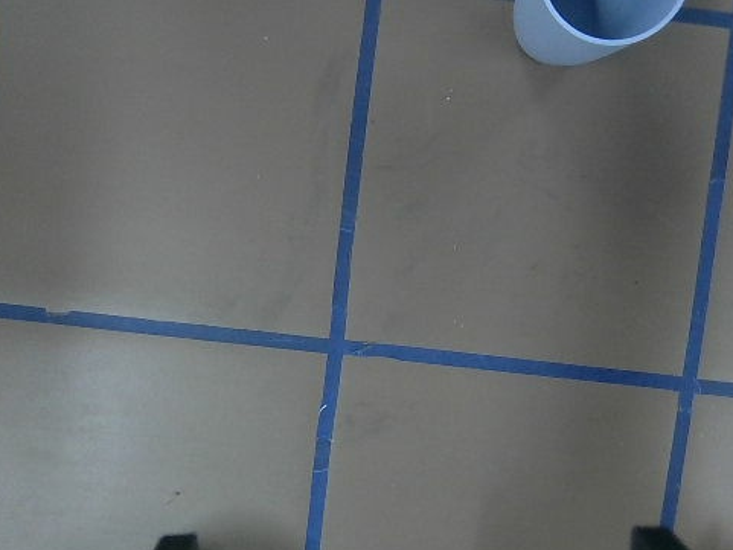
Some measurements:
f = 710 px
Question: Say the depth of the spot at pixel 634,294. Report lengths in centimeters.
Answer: 46.9

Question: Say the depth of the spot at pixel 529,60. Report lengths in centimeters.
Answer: 45.8

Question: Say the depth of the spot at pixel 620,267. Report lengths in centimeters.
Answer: 46.8

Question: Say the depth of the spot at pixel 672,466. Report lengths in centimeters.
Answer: 47.6

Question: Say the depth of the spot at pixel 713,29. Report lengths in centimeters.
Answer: 46.1

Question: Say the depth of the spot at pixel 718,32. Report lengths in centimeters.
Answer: 46.1

